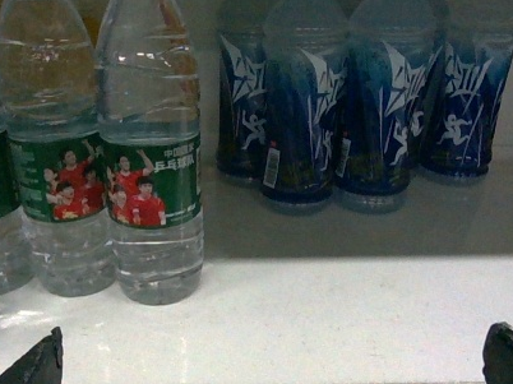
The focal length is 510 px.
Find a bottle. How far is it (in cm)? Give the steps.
Location: (147, 63)
Endpoints: (100, 120), (198, 116)
Span in pixels = sqrt((198 - 100)**2 + (120 - 116)**2) = 98 px
True span ~ 5.8 cm
Distance from the camera = focal length * true span / span in pixels = 510 * 5.8 / 98 = 30.2 cm
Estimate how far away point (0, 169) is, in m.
0.33
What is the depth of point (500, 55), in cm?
45.8
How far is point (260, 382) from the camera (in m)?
0.29
